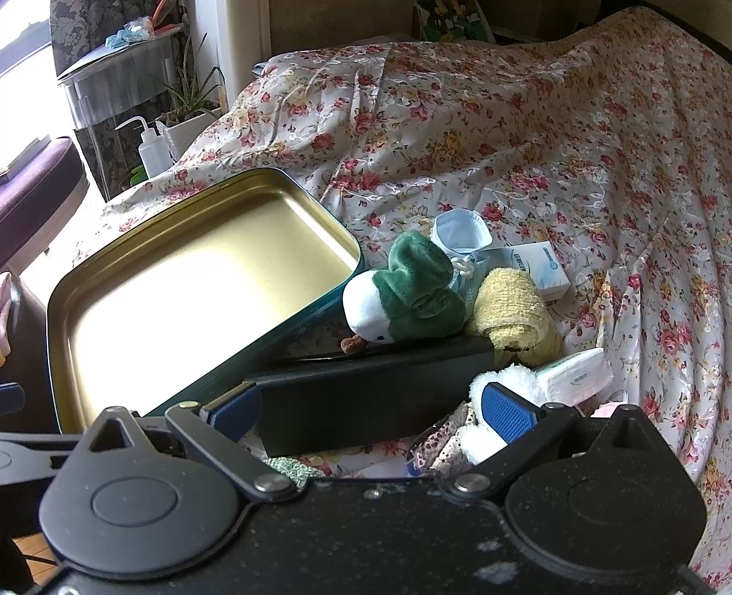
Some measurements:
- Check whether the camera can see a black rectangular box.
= yep
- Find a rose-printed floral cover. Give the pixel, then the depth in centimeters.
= (526, 151), 37.6 centimeters
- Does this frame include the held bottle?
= nope
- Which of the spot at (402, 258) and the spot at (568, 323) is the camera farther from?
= spot at (568, 323)
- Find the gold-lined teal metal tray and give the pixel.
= (192, 293)
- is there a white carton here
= yep
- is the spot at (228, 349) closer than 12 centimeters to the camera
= nope
